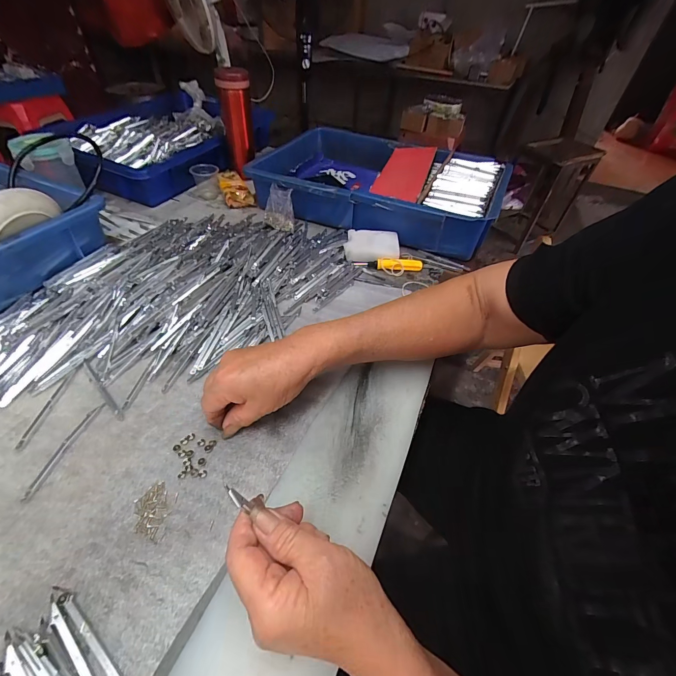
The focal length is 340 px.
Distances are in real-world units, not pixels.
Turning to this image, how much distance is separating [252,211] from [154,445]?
45.8 centimetres

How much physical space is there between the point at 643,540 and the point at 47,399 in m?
0.48

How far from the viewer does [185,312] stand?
1.301 ft

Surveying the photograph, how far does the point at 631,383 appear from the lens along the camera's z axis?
202 millimetres

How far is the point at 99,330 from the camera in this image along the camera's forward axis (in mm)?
382

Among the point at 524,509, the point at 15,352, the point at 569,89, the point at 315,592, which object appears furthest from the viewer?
the point at 569,89

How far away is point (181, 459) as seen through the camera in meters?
0.30

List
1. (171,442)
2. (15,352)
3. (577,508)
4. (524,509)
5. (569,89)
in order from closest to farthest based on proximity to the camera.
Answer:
(577,508) → (524,509) → (171,442) → (15,352) → (569,89)

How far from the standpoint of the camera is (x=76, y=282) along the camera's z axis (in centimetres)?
43.0

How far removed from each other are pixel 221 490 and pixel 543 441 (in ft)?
0.84

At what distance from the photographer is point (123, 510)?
273 millimetres

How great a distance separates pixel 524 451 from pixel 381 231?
39.0 cm

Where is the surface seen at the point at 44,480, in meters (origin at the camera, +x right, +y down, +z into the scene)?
(-0.248, 0.120, 0.286)

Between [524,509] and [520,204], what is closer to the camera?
[524,509]

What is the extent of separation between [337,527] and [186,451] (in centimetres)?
15.1

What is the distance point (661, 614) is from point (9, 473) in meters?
0.45

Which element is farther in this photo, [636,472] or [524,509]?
[524,509]

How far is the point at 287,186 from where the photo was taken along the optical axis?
1.818ft

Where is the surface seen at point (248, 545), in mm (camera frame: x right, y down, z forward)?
(-54, 125, 205)

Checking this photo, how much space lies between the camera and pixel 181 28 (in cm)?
142.3

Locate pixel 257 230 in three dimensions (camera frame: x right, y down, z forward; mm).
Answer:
(-128, -172, 541)

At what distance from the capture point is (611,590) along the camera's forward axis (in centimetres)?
17.9

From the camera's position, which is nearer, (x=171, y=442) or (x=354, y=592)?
(x=354, y=592)
